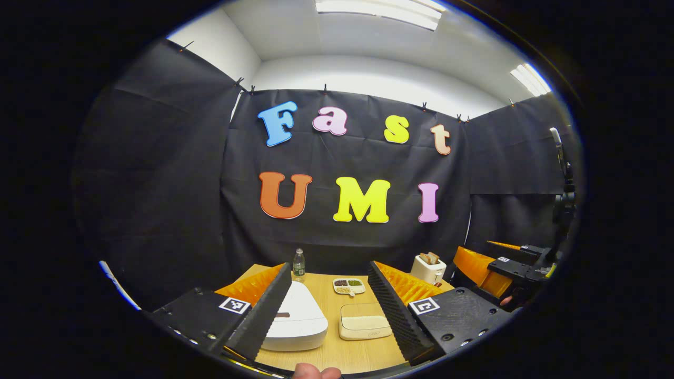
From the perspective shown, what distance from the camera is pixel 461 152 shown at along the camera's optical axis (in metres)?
0.898

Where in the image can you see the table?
(337, 352)

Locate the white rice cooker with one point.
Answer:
[295, 318]

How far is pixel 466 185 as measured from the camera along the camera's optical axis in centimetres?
87.3

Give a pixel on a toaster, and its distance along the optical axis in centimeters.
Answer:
[427, 267], 61.6 centimeters

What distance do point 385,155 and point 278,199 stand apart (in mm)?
687

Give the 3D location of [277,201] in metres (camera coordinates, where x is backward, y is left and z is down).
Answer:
(-0.901, 0.335, 0.059)

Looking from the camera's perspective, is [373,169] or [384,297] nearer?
[384,297]

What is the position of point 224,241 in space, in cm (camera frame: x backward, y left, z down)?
(-80.9, 68.1, 33.8)

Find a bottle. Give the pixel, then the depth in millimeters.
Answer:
(298, 263), 670 millimeters

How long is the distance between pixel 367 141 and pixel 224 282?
1.348 metres

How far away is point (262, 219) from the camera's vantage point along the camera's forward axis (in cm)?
87.4

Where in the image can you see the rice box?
(364,320)

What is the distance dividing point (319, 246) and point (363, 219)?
1.003 ft

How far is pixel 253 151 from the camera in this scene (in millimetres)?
905

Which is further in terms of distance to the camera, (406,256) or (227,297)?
(406,256)

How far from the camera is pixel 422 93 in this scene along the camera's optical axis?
1.033 m

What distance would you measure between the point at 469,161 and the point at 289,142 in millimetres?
1203

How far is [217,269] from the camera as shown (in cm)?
70.3

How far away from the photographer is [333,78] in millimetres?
998

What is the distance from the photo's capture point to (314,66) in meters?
0.997

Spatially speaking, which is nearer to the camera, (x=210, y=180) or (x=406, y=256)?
(x=210, y=180)
